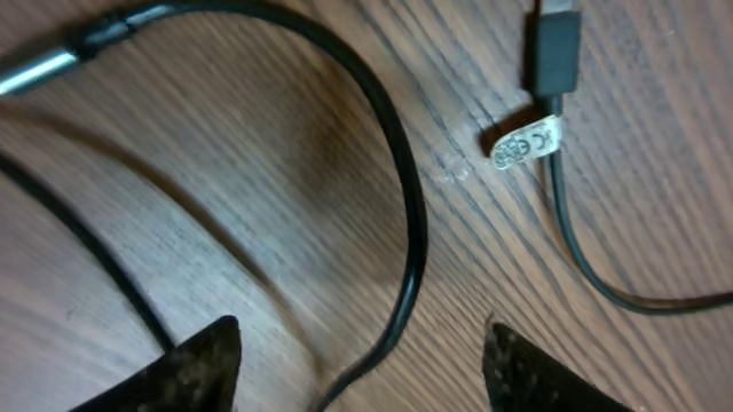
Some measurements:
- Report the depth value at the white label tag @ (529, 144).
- 4.4 inches
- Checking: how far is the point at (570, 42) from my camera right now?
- 4.0 inches
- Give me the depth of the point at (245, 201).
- 4.8 inches
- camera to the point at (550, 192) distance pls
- 5.0 inches
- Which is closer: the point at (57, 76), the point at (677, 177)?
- The point at (57, 76)
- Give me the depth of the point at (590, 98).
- 4.5 inches
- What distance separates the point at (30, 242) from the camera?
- 4.8 inches
